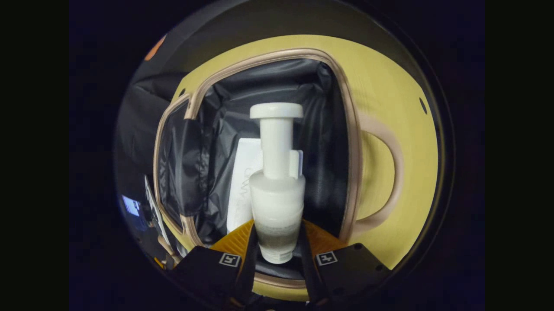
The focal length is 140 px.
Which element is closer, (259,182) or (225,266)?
(225,266)

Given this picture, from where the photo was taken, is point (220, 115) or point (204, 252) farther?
point (220, 115)

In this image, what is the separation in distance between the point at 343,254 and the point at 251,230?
0.08 m

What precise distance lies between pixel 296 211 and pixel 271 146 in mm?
51

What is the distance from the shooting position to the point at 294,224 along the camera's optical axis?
0.321 feet

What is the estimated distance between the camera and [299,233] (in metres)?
0.11

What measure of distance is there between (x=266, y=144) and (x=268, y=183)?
0.03 m

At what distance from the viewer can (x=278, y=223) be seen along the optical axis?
91mm

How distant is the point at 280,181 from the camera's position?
0.09m

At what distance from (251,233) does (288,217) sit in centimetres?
4.1

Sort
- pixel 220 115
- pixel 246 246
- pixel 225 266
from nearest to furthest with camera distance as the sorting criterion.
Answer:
1. pixel 225 266
2. pixel 246 246
3. pixel 220 115

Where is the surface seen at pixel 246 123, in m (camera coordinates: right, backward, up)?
(-0.050, -0.234, 0.090)

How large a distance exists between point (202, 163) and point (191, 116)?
0.383ft

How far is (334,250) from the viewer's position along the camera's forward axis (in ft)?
0.22

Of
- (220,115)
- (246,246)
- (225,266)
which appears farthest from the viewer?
(220,115)

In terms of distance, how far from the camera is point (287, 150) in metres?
0.09

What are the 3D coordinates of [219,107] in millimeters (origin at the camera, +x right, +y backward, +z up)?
(-118, -259, 147)

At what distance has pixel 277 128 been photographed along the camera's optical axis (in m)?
0.08

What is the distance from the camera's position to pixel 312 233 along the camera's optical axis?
103 mm

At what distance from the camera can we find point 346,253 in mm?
63

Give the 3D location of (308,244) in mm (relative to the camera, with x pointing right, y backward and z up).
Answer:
(24, -88, -63)

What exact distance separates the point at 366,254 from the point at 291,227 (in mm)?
60

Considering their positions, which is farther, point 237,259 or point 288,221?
point 288,221
